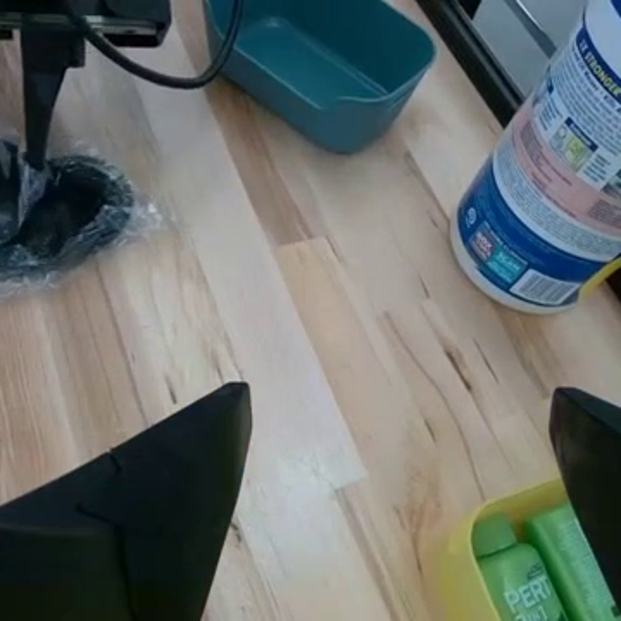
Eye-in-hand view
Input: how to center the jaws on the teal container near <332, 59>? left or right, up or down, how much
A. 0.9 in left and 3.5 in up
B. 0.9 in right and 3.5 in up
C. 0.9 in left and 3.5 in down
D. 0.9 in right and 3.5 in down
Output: A.
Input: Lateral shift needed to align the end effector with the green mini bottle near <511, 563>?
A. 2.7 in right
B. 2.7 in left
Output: A.
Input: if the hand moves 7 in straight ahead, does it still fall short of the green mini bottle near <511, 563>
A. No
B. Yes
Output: A.
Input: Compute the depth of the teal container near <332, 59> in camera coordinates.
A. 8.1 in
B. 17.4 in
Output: B.
